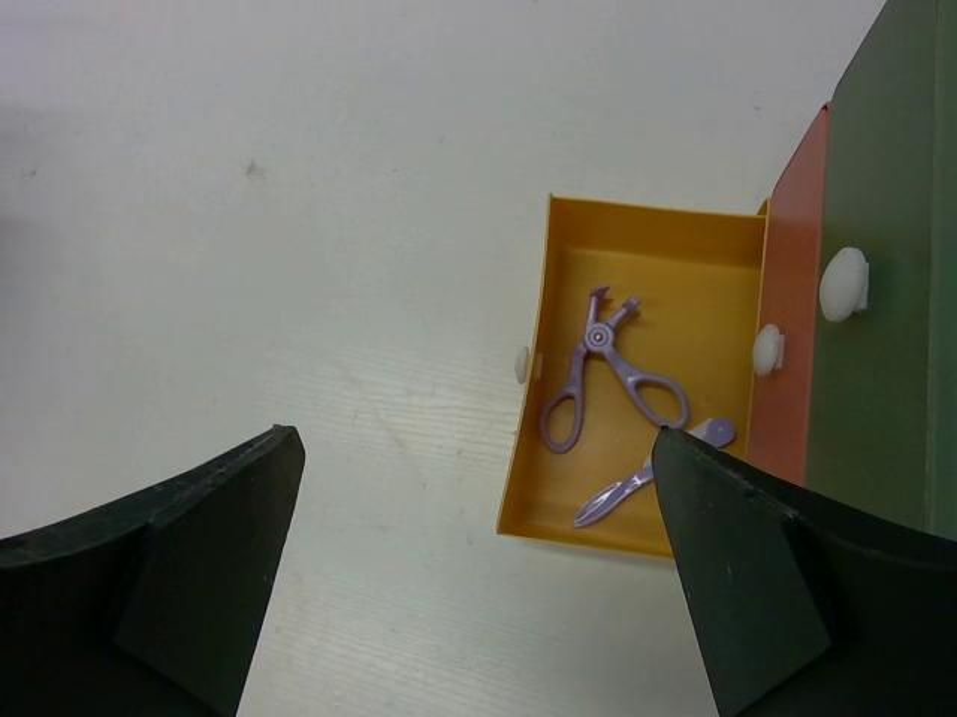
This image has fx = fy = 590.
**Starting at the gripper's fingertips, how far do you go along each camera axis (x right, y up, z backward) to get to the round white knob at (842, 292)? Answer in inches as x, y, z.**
[4.0, 1.5, -0.5]

